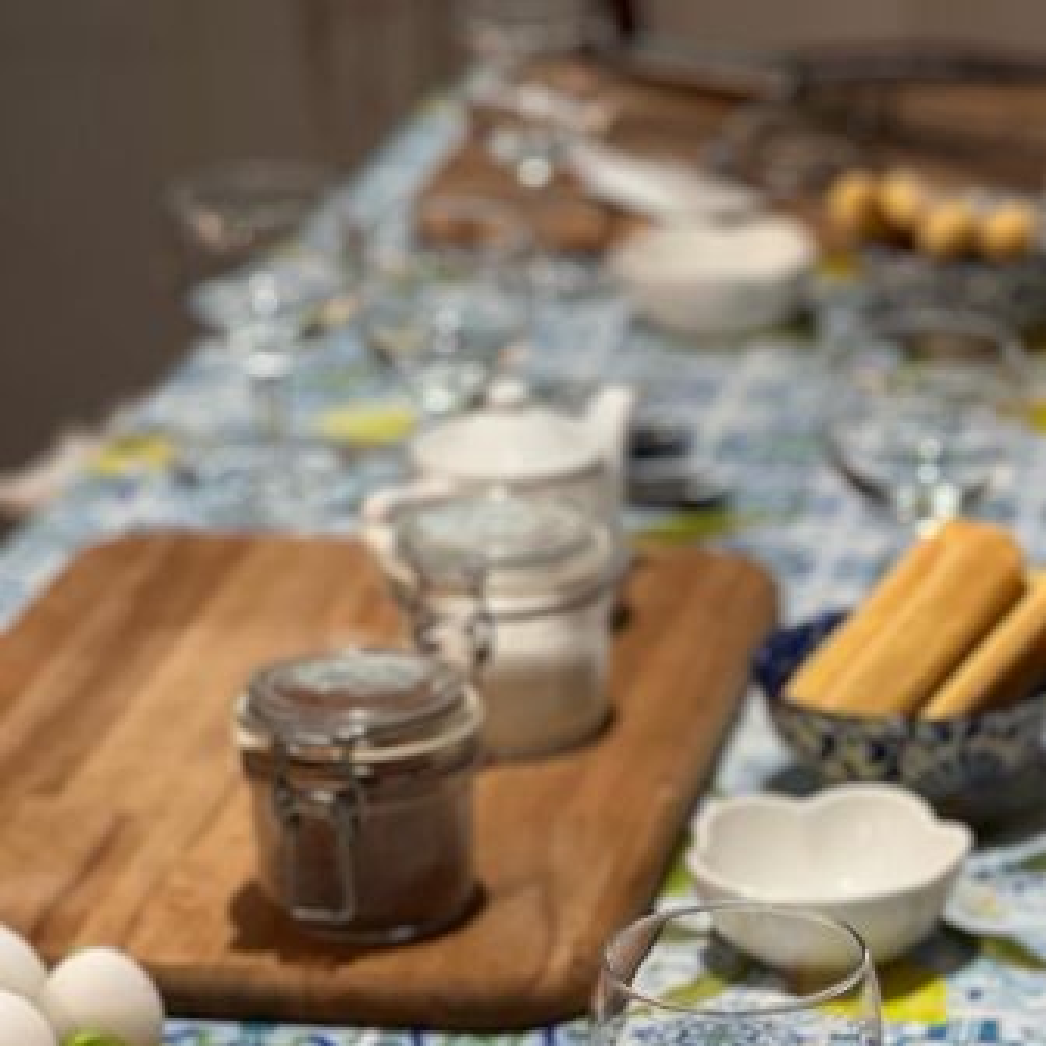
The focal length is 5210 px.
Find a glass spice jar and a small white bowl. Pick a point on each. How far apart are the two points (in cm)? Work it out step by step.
Glass spice jar: at (362, 792), depth ≈ 181.1 cm
Small white bowl: at (835, 857), depth ≈ 188.8 cm
Gap across the image ≈ 16.6 cm
Depth gap = 188.8 - 181.1 = 7.7 cm
Straight-line distance = √(gap across the image² + depth gap²) = √(16.6² + 7.7²) = 18.3 cm
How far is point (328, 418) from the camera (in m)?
2.523
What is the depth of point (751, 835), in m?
1.882
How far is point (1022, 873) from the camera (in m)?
1.935
